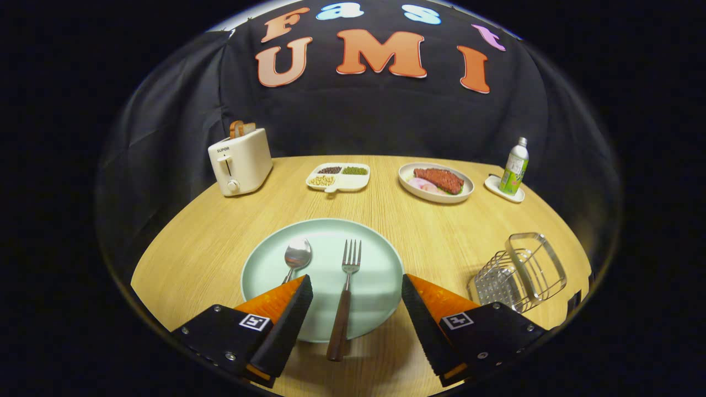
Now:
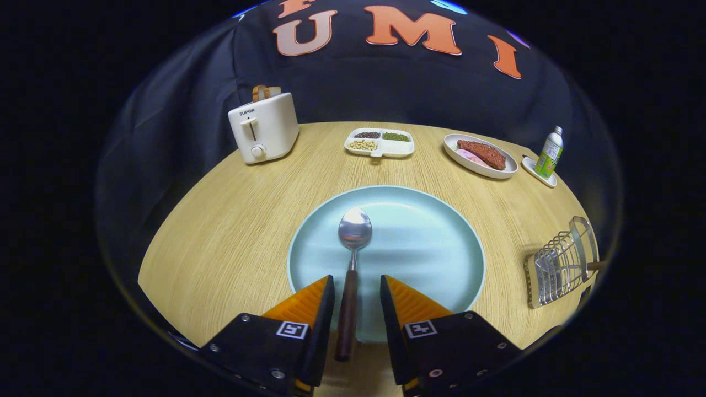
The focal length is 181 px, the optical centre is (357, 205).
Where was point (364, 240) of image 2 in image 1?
[302, 262]
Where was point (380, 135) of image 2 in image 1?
[341, 170]
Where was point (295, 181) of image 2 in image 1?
[261, 213]
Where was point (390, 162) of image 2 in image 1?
[344, 196]
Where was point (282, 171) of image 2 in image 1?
[252, 204]
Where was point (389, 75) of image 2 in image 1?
[356, 108]
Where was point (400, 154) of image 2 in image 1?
[353, 188]
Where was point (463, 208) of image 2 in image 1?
[402, 235]
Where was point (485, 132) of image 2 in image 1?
[452, 156]
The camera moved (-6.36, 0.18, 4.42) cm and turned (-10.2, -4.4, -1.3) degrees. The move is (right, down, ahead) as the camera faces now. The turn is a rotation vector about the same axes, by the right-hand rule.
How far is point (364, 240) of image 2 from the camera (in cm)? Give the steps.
Same point in image 1: (302, 262)
Lens distortion: too large to triangulate
Depth by eye ≈ 19.3 cm
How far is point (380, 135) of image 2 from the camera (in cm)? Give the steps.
Same point in image 1: (341, 170)
Lens distortion: too large to triangulate
Depth by eye ≈ 41.4 cm
